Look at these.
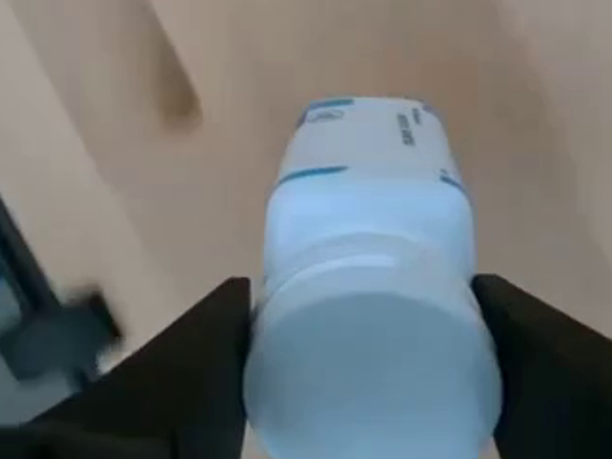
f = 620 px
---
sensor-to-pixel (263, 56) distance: 189 mm
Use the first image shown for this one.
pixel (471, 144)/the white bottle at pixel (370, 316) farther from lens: pixel (471, 144)
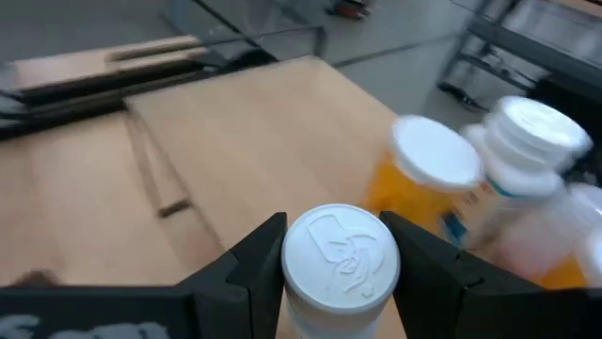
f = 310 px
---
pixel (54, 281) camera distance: 272 mm
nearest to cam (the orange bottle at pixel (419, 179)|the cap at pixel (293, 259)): the cap
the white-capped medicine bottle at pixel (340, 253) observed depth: 80 mm
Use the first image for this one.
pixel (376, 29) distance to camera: 177 mm
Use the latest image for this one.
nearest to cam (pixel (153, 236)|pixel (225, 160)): pixel (225, 160)
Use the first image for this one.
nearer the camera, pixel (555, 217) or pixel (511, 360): pixel (511, 360)
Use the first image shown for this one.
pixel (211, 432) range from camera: 77 mm
